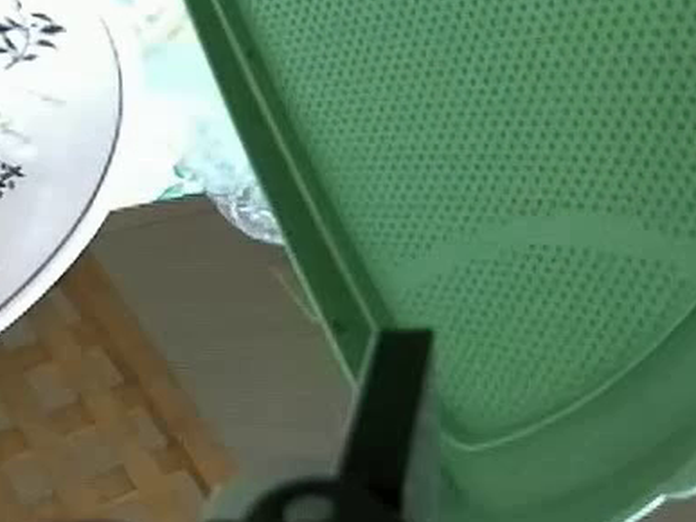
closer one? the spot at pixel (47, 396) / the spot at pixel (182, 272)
the spot at pixel (47, 396)
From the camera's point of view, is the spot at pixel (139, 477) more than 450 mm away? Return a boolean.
true
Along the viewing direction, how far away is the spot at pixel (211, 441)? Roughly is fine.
1171 mm
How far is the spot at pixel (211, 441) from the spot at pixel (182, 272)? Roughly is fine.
365 mm
